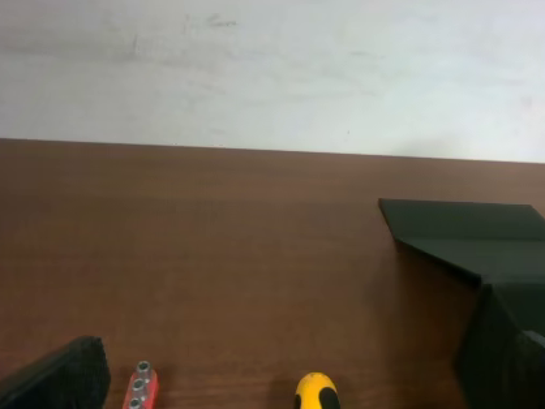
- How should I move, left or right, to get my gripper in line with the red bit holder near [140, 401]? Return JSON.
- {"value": "left"}
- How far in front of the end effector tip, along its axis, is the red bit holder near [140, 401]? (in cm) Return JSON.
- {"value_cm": 10.2}
